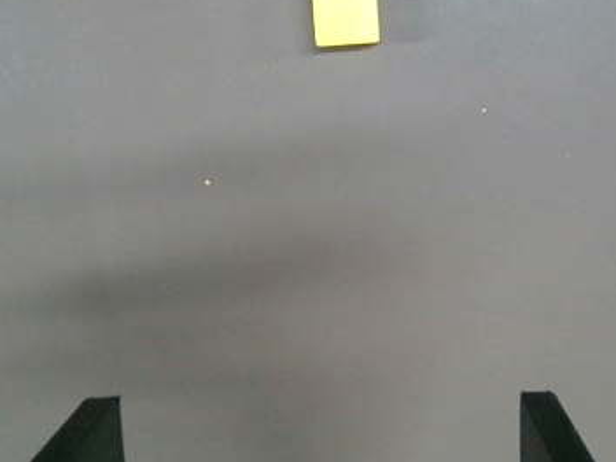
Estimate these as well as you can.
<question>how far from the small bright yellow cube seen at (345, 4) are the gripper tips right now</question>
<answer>39.6 cm</answer>
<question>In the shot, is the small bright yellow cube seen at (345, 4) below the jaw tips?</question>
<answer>no</answer>
